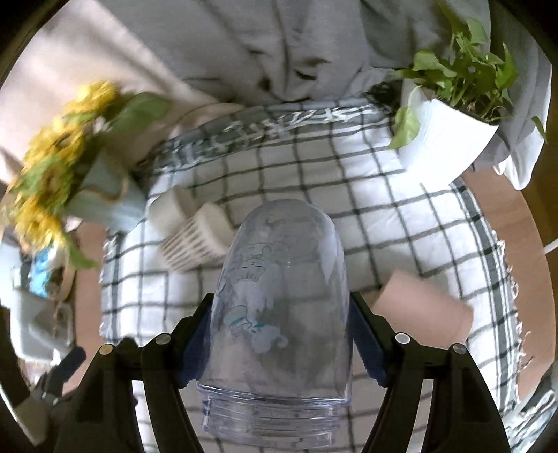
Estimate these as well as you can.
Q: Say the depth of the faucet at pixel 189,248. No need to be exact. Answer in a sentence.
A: I can't see the faucet here.
